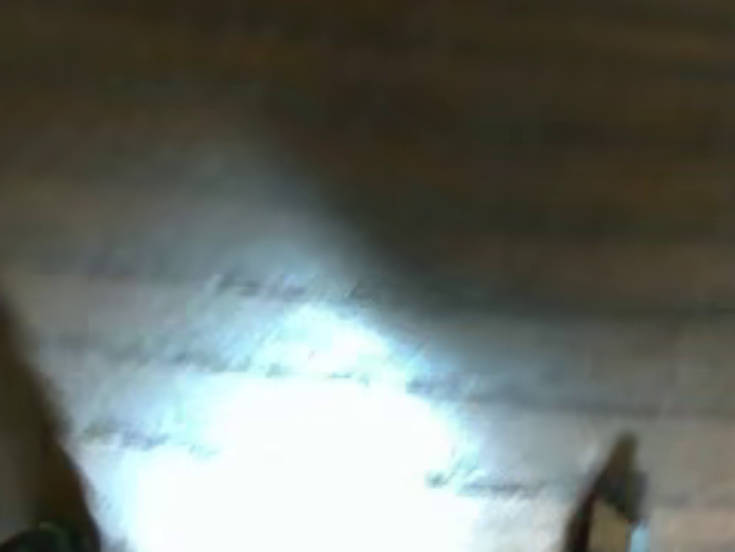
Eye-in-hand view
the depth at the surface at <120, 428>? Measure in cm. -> 9.4
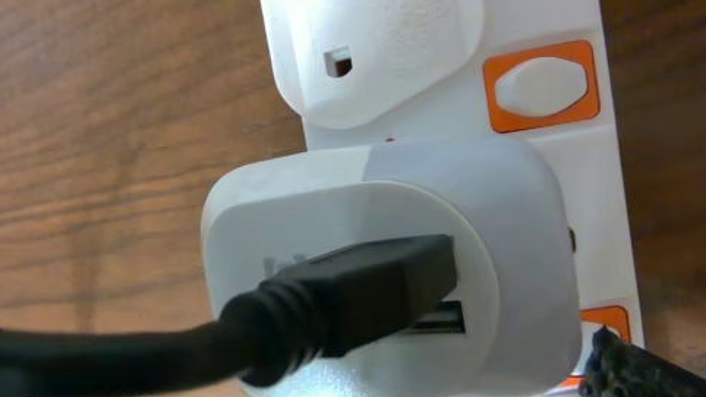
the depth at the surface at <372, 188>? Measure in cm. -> 7.4
